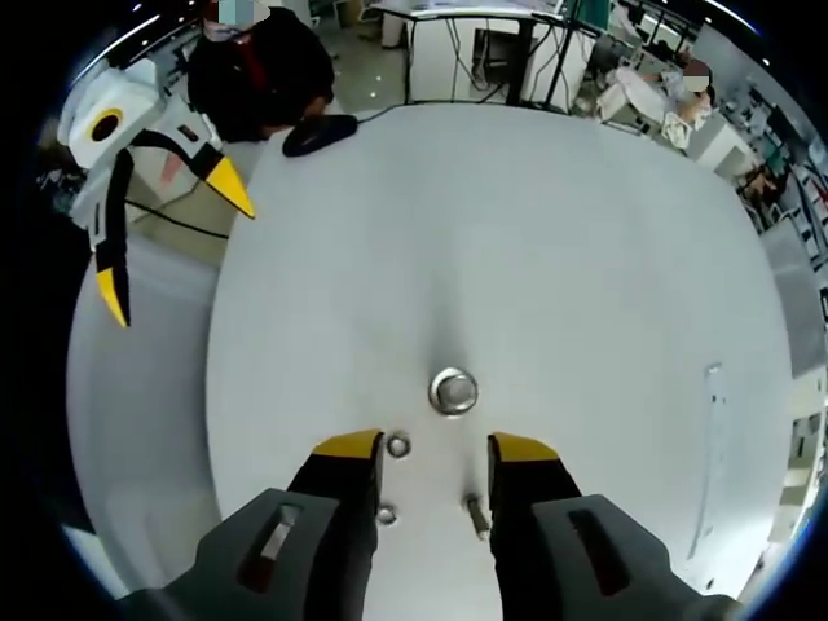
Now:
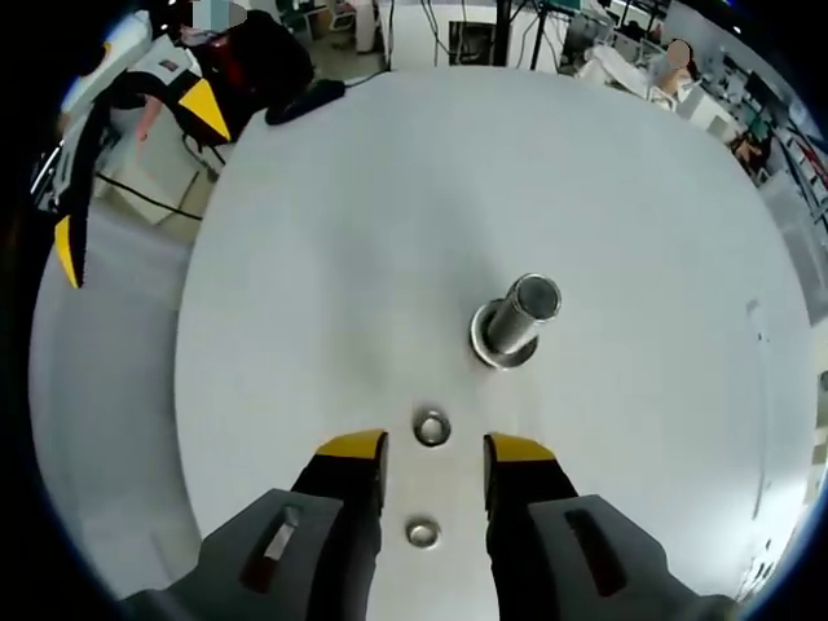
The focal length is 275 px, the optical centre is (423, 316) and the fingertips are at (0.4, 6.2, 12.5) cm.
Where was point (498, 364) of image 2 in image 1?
[446, 411]
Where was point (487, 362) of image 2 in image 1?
[438, 408]
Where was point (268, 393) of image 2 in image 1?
[285, 406]
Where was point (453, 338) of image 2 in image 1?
[422, 380]
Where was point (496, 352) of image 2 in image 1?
[445, 404]
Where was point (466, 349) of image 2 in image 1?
[428, 393]
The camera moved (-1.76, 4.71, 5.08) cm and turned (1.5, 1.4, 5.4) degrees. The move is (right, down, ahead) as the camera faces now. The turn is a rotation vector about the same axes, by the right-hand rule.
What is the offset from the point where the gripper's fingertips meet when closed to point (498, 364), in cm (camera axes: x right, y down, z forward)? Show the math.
Same point in image 1: (446, 411)
Lens distortion: too large to triangulate
Estimated depth ≈ 13.1 cm
Right of the camera ≈ 3.7 cm
Down from the camera ≈ 2.4 cm
From the fingertips = (right, down, depth) - fingertips = (3.7, 2.4, 13.1) - (0.4, 6.2, 12.5) = (3.3, -3.8, 0.6) cm
Between the fingers? no
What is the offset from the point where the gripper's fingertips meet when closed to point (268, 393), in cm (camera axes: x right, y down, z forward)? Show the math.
Same point in image 1: (285, 406)
Lens distortion: too large to triangulate
Estimated depth ≈ 14.7 cm
Right of the camera ≈ -9.7 cm
Down from the camera ≈ 4.8 cm
From the fingertips = (right, down, depth) - fingertips = (-9.7, 4.8, 14.7) - (0.4, 6.2, 12.5) = (-10.1, -1.4, 2.2) cm
Between the fingers? no
